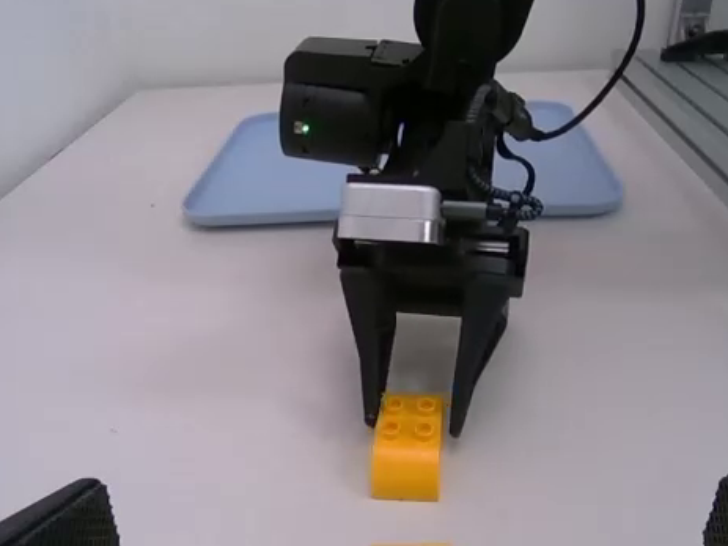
| approach-axis distance from the fingertips to the yellow block at pixel (412,422) | 17.0 centimetres |
